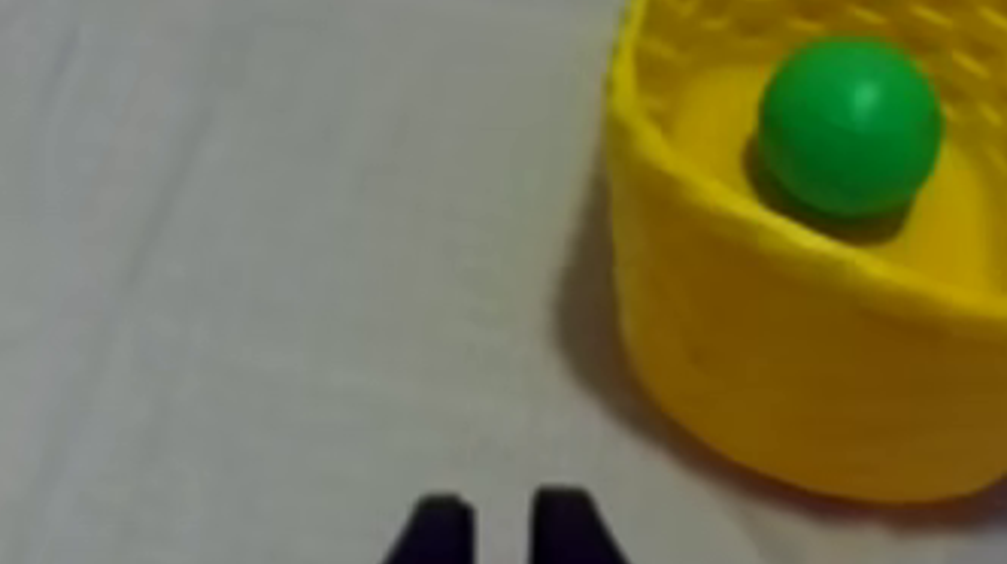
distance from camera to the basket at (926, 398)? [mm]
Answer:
273
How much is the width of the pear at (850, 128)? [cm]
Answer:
6.1
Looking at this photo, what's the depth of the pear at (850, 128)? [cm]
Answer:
36.9
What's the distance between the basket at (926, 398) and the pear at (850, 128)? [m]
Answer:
0.123
